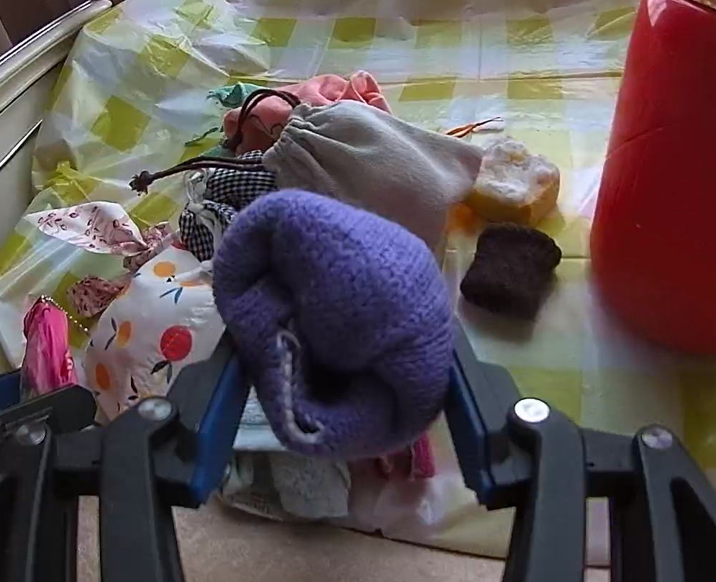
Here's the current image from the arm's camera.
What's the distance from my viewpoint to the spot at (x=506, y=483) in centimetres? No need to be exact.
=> Its depth is about 7cm.
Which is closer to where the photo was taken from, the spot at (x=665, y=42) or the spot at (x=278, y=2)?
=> The closer one is the spot at (x=665, y=42).
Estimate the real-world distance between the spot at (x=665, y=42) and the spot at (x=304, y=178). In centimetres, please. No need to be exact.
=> Straight line: 20cm.
